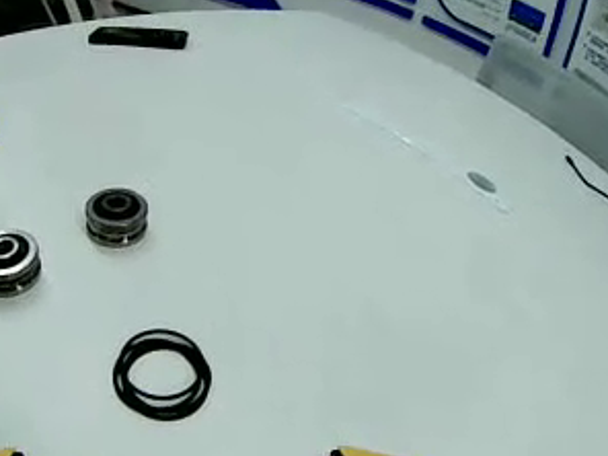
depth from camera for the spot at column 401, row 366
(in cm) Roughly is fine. Approximately 25 centimeters.
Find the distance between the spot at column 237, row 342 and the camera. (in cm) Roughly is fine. Approximately 23 centimeters.
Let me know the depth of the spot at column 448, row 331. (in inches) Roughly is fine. It's roughly 11 inches from the lens.
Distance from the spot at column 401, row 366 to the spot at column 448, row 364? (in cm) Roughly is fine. The distance is about 4 centimeters.
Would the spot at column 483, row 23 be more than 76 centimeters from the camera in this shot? Yes
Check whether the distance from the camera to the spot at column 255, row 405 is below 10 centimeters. No
